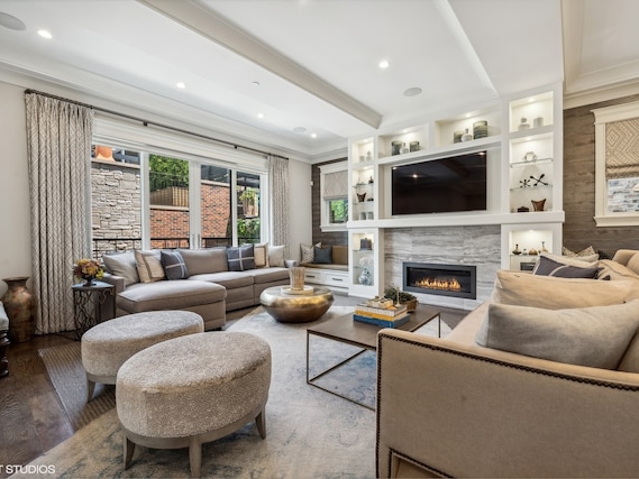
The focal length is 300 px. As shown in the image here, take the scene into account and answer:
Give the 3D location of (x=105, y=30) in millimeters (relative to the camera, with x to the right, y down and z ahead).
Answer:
(-1651, -1611, 2338)

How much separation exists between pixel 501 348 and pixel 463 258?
3579mm

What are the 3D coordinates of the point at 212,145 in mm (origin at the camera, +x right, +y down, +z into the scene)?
(-1698, -1506, 4821)

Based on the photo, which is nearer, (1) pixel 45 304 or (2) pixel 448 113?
(1) pixel 45 304

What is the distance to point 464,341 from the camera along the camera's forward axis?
1.28 meters

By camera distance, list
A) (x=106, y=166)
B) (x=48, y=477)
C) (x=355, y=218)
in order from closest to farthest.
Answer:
(x=48, y=477)
(x=106, y=166)
(x=355, y=218)

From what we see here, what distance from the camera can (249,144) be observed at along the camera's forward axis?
17.4ft

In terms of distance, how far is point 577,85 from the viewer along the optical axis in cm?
341

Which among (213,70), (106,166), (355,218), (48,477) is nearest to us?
(48,477)

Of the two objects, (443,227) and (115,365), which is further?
(443,227)

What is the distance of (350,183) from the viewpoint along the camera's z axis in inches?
200

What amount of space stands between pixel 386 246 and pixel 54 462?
4311 mm

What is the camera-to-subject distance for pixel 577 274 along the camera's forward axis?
5.51 ft

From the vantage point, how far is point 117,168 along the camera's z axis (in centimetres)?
399

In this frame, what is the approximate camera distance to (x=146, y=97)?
12.4ft

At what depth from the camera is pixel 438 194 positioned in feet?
14.1

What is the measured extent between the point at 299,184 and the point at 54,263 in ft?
13.4

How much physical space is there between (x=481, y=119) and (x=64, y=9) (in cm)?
443

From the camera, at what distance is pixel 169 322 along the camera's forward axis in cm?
211

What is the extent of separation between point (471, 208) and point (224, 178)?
3905 mm

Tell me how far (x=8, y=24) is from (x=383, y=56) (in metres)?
3.25

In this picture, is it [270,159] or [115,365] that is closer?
[115,365]

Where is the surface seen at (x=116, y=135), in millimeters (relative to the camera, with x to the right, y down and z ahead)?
(-2543, -1310, 3798)
